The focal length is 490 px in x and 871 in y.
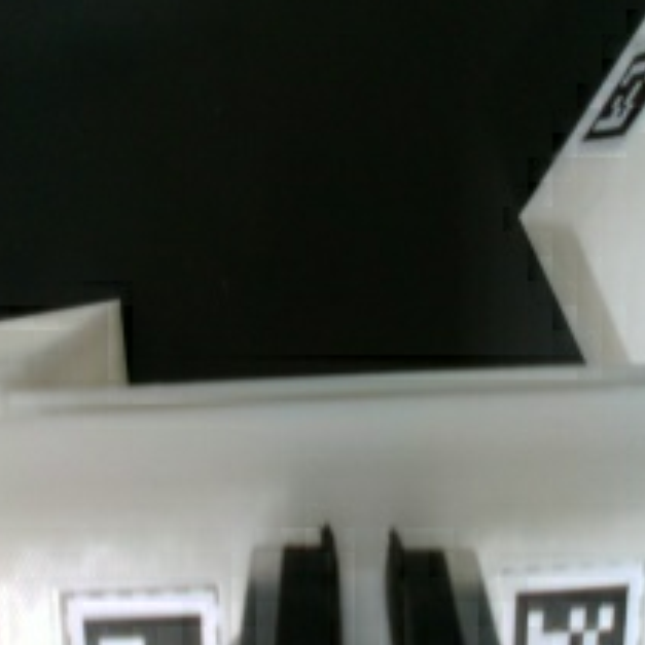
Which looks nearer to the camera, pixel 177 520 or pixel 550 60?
pixel 177 520

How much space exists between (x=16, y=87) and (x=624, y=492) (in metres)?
0.155

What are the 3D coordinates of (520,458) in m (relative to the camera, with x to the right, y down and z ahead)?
(0.031, 0.012, 0.077)

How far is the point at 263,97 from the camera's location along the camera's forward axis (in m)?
0.140

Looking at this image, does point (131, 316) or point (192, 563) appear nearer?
point (192, 563)

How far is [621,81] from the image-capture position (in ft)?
0.443

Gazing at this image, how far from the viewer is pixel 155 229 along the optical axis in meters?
0.142

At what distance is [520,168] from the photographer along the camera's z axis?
0.144 m

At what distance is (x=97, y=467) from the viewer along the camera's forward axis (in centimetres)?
7.6

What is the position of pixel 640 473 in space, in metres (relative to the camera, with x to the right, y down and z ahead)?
(0.051, 0.014, 0.077)

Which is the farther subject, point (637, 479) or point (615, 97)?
point (615, 97)

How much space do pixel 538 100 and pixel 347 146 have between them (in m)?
0.057

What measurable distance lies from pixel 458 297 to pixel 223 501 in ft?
0.304

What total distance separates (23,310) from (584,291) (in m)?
0.156

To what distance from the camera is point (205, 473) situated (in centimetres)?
7.6

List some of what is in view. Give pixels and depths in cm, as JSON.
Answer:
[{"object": "flat white cabinet panel", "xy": [325, 449], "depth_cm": 7.6}]

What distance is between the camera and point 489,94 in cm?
14.2

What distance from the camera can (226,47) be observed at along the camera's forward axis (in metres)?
0.138
